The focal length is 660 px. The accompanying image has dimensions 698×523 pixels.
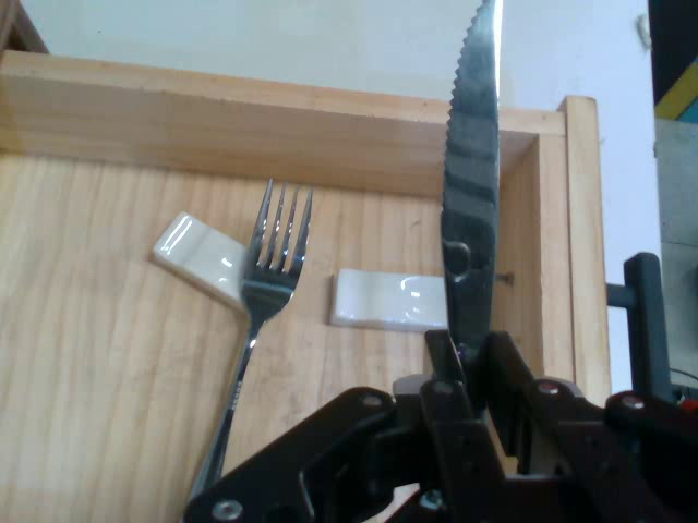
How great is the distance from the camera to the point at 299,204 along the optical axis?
429mm

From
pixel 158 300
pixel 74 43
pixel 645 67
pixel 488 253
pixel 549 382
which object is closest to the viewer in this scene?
pixel 549 382

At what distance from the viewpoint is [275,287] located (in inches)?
15.12

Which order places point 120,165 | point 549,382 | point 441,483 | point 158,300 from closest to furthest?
point 441,483
point 549,382
point 158,300
point 120,165

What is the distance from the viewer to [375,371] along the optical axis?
396 mm

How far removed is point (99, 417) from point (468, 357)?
272 mm

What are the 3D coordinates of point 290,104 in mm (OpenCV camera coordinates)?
(-32, -85, 357)

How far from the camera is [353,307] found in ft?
1.288

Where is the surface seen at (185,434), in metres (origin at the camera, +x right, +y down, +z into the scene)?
(-0.093, 0.099, 0.376)

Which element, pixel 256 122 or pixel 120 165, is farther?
pixel 120 165

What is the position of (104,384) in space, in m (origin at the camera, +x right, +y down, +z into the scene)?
(-0.141, 0.071, 0.383)

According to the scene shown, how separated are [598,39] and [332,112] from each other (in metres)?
0.269

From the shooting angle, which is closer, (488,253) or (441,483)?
(441,483)

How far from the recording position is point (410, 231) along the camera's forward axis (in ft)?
1.413

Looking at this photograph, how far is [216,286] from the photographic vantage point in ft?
1.280

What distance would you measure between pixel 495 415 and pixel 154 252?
28.4 cm

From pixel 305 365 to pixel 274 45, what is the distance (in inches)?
9.44

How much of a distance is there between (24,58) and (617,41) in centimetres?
41.6

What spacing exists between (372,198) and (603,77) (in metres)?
0.210

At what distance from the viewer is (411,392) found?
148 millimetres

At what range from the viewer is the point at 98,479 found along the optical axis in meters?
0.364

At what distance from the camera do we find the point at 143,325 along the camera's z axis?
15.58 inches

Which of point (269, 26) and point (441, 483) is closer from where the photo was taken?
point (441, 483)
